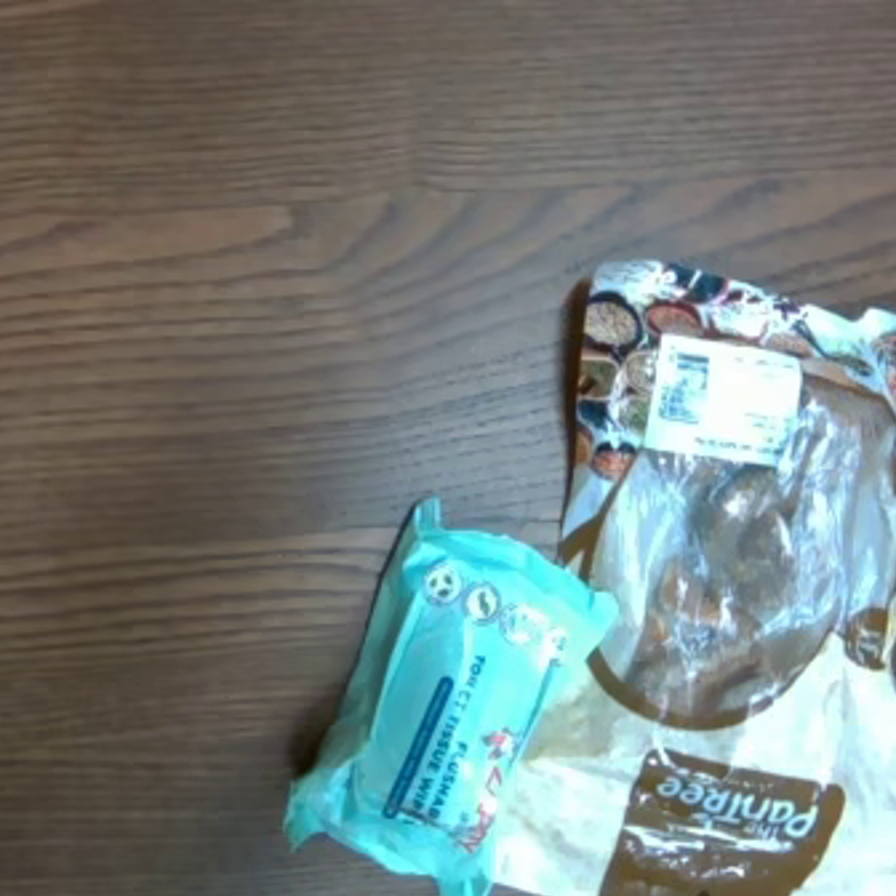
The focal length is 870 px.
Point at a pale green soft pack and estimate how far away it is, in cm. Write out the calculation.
Pixel: (486, 625)
Edges: (379, 859), (521, 546)
Apparent size = √((521 - 379)² + (859 - 546)²) = 344 px
Actual size ≈ 11.6 cm
Depth = focal length × actual size / apparent size = 870 × 11.6 / 344 = 29.3 cm
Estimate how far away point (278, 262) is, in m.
0.323
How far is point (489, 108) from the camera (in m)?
0.328
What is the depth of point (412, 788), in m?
0.286
